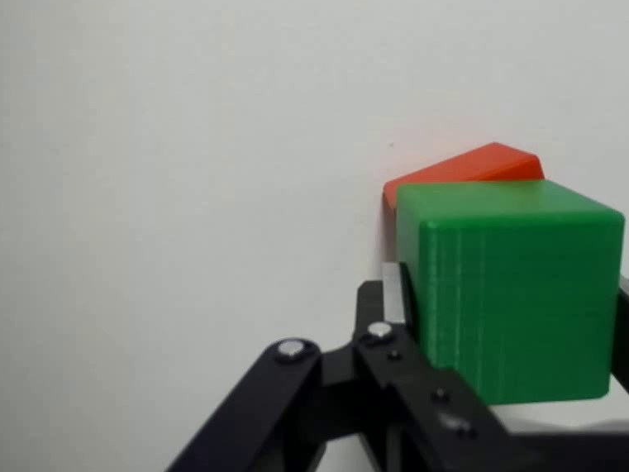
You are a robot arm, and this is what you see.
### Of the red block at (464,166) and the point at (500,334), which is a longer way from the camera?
The red block at (464,166) is more distant.

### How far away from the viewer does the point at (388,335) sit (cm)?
Maybe 12.2 centimeters.

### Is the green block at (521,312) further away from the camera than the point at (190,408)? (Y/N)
N

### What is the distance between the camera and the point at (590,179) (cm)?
Looks like 22.3 centimeters.

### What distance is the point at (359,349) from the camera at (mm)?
I'd estimate 119 millimeters.

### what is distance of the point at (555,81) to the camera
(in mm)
It's 214 millimeters away.

